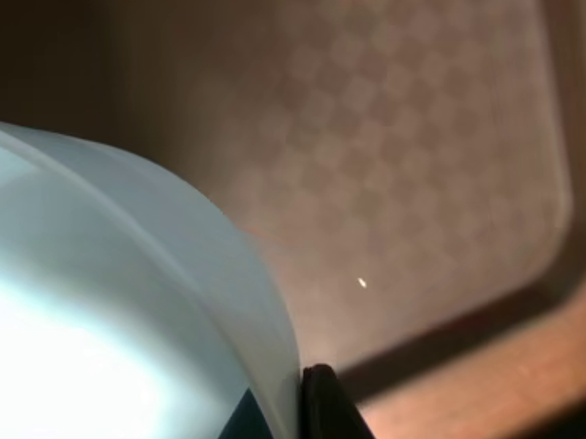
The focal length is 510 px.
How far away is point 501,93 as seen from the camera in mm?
220

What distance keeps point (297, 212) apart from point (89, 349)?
9.7cm

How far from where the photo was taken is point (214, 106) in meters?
0.187

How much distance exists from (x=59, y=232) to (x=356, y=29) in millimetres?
133

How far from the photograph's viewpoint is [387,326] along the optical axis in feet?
0.747

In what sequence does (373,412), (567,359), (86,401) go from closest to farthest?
(86,401), (373,412), (567,359)

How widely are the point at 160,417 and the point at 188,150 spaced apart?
9.4cm

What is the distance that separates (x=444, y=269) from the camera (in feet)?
0.756

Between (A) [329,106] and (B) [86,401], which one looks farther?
(A) [329,106]

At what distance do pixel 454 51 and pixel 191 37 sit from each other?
0.350ft

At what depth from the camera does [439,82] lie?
0.211 metres

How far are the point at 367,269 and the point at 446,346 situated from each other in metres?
0.055

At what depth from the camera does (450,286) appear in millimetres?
234

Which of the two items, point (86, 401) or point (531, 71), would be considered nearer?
point (86, 401)

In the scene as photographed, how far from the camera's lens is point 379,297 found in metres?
0.224

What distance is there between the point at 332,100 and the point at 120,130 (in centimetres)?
8.0

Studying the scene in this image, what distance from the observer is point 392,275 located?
22.3 cm

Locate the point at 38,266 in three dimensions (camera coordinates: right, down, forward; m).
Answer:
(-0.064, 0.012, 0.128)

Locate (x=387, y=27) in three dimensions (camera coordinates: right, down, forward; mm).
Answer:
(37, -75, 200)

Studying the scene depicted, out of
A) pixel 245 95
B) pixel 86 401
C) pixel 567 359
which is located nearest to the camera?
pixel 86 401

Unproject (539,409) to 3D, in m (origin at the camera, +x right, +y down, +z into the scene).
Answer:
(0.129, 0.100, 0.270)

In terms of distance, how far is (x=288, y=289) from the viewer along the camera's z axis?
21.0cm

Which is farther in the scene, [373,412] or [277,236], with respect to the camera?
[373,412]
